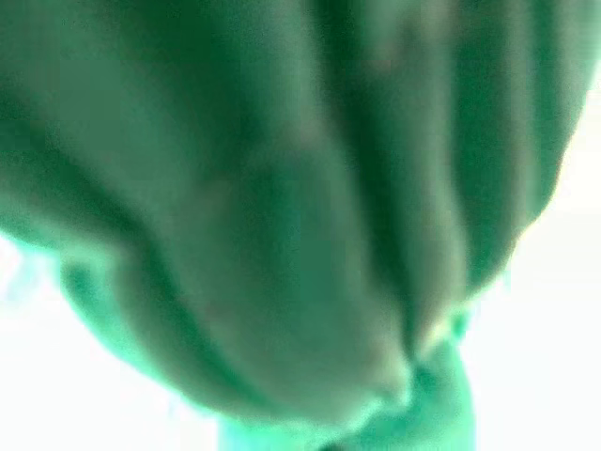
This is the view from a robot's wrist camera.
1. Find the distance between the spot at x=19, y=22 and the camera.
Somewhere near 0.037 m.
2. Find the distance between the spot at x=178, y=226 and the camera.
Somewhere near 0.049 m.
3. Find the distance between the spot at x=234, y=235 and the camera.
Somewhere near 0.050 m.
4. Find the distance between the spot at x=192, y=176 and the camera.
Somewhere near 0.047 m.
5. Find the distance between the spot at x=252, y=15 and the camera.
Somewhere near 0.041 m.
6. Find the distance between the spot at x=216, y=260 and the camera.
Somewhere near 0.051 m.
